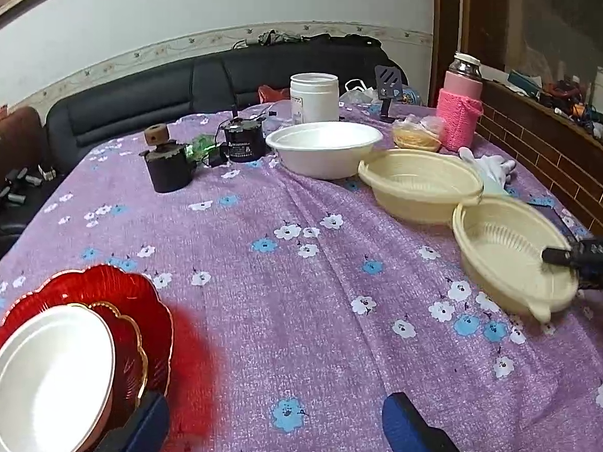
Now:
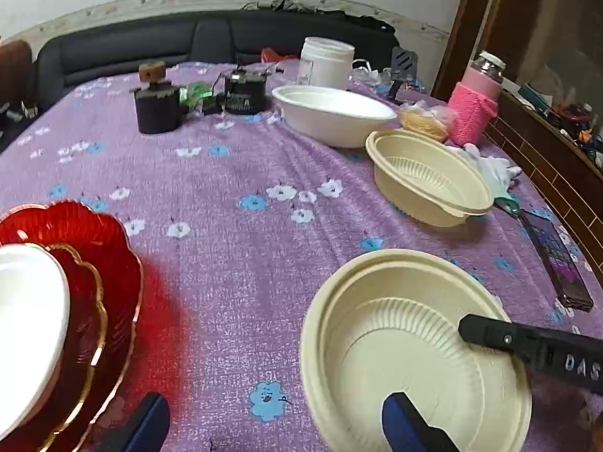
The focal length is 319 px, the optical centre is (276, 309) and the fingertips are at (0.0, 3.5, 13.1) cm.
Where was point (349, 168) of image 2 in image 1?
[348, 197]
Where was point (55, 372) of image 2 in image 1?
[106, 406]
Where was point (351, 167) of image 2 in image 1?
[350, 195]
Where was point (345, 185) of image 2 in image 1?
[344, 217]
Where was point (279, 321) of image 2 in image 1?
[294, 347]
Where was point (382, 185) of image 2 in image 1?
[384, 204]
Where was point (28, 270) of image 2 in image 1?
[76, 326]
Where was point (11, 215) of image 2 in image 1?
[52, 280]
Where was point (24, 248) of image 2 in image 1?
[69, 308]
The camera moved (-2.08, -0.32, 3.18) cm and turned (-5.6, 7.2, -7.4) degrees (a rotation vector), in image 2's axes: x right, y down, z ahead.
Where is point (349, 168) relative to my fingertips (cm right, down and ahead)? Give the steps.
Same point in image 1: (348, 197)
Lens distortion: too large to triangulate
Depth by eye ≈ 29.9 cm
Right of the camera ≈ 7.5 cm
Down from the camera ≈ -14.6 cm
From the fingertips = (right, down, depth) - fingertips = (7.5, -14.6, 29.9) - (0.0, 3.5, 13.1) = (7.5, -18.1, 16.8) cm
Between the fingers? no
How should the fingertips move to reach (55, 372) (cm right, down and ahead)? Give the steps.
Same point in image 1: (106, 406)
Lens distortion: significant, but it mostly cancels in the depth
Corrected for the turn = (106, 406) rotated by (5.6, -7.2, 7.4) degrees = (45, 353)
Parallax in y = 353 - 372 = -19 px
Pixels from centre = 353 - 309 = 44 px
Depth = (focal length * move down - pixels from centre * move ahead) / parallax = (319 * (-0.32) - 44 * 3.18) / (-19) = (-102.08 - 139.92) / (-19) = -242 / (-19) = 12.7 cm
Right of the camera ≈ -10.9 cm
Down from the camera ≈ 3.1 cm
From the fingertips = (right, down, depth) - fingertips = (-10.9, 3.1, 12.7) - (0.0, 3.5, 13.1) = (-10.9, -0.4, -0.4) cm
Between the fingers? no
